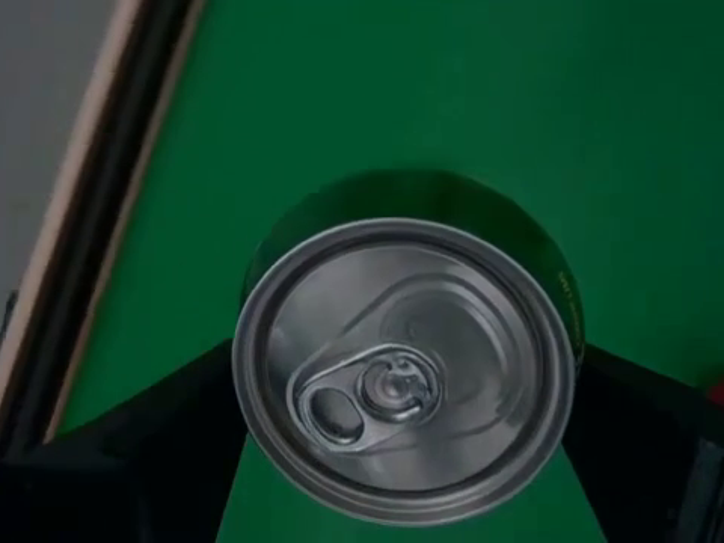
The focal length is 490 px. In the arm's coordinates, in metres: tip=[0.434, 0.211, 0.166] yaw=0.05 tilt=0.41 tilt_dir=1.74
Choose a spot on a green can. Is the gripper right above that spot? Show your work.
Green can: pixel (408, 370)
Spot straight below the gripper: (392, 361)
Gap right in the picture: about 0.002 m
Gap up in the picture: about 0.001 m
Picture right, in the arm's axes = (cos(yaw), sin(yaw)) = (cos(0.05), sin(0.05)) = (0.999, 0.050)
Picture up, in the arm's axes = (-sin(yaw), cos(yaw)) = (-0.050, 0.999)
Move = gap right * picture right + gap up * picture up = 0.002 * (0.999, 0.050) + 0.001 * (-0.050, 0.999) = (0.002, 0.001) m
Goal = tip + move = (0.434, 0.211) + (0.002, 0.001) = (0.436, 0.212) m
Distance to move = sqrt(0.002^2 + 0.001^2) = 0.002 m
Lined up (within 0.02 m)? 0.002 < 0.02, so yes
